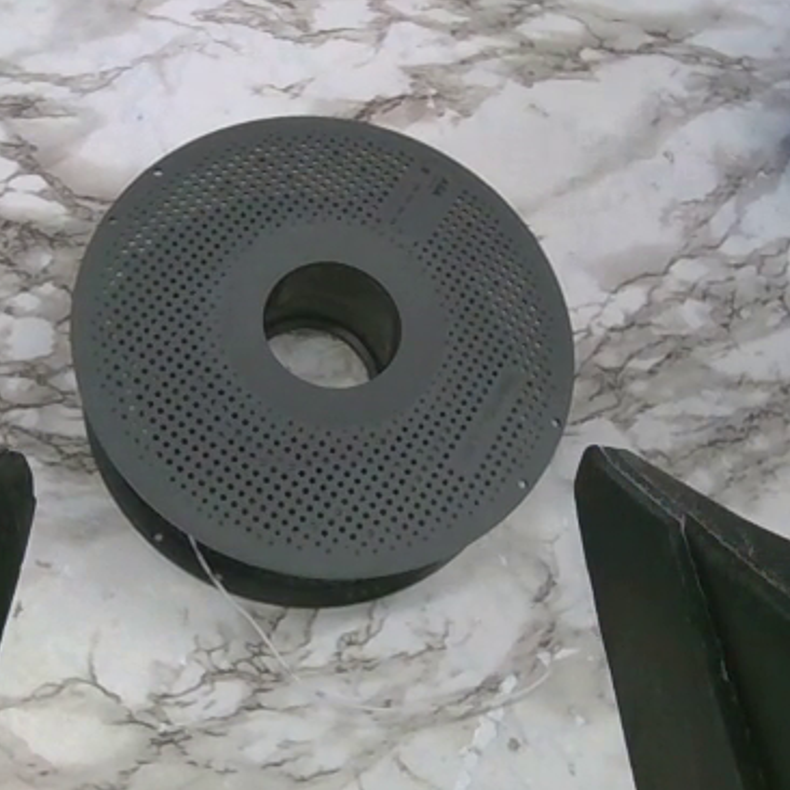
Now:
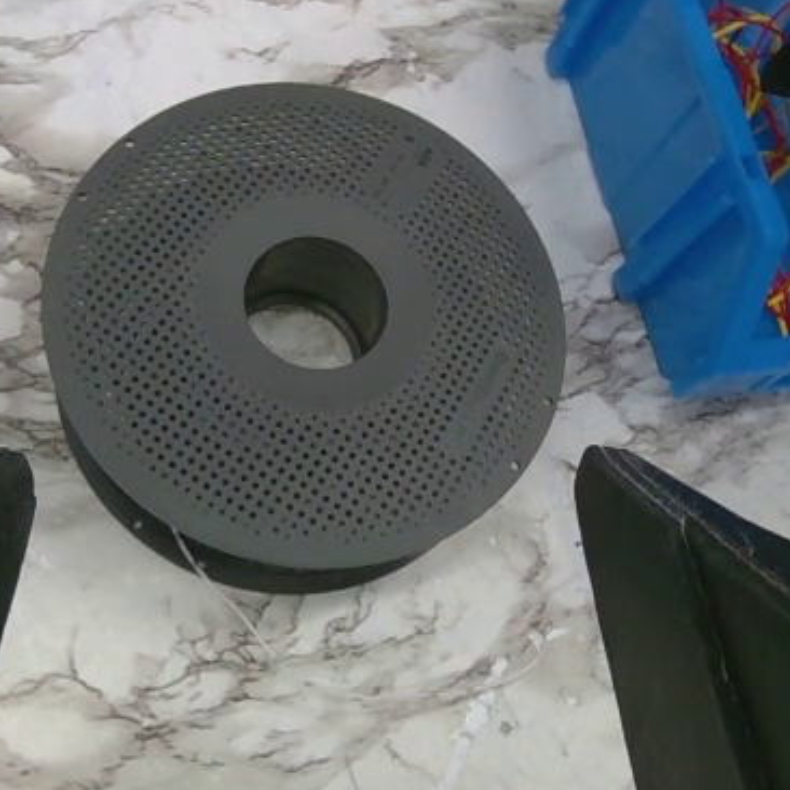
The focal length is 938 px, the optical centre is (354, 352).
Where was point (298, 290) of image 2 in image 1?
[318, 315]
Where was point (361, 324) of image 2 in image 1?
[377, 347]
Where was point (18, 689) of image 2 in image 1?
[39, 692]
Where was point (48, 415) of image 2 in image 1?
[76, 430]
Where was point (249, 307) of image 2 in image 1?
[269, 329]
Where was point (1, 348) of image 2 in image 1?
[32, 366]
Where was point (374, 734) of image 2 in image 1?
[383, 747]
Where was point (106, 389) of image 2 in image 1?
[130, 403]
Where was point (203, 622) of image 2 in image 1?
[219, 633]
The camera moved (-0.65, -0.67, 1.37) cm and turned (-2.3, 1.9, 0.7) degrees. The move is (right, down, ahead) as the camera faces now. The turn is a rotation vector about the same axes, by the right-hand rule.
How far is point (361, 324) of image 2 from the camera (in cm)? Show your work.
Same point in image 1: (377, 347)
Lens distortion: small
Corrected for the turn = (377, 347) rotated by (2.3, -1.9, -0.7) degrees = (346, 309)
Shift in x = 346 - 361 = -15 px
Pixels from centre = 346 - 354 = -8 px
Depth = (focal length × move right - pixels from centre × move ahead) / shift = (938 × (-0.65) - (-8) × 1.37) / (-15) = (-609.7 - (-10.96)) / (-15) = -598.74 / (-15) = 39.9 cm
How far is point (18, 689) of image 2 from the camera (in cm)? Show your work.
Same point in image 1: (39, 692)
Lens distortion: small
Corrected for the turn = (39, 692) rotated by (2.3, -1.9, -0.7) degrees = (13, 658)
Shift in y = 658 - 689 = -31 px
Pixels from centre = 658 - 352 = 306 px
Depth = (focal length × move down - pixels from centre × move ahead) / shift = (938 × (-0.67) - 306 × 1.37) / (-31) = (-628.46 - 419.22) / (-31) = -1047.68 / (-31) = 33.8 cm
